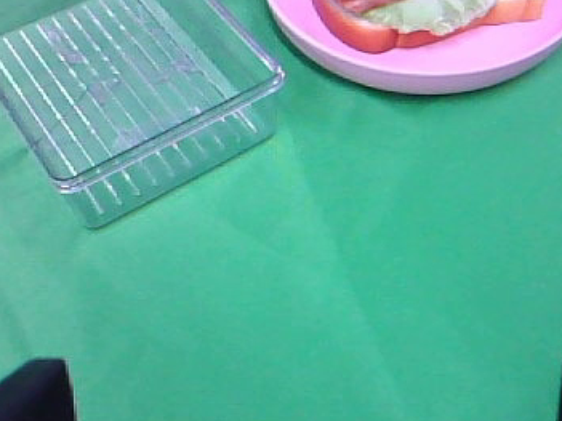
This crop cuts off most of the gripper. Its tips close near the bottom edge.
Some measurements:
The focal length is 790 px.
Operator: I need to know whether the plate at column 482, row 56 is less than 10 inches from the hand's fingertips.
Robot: No.
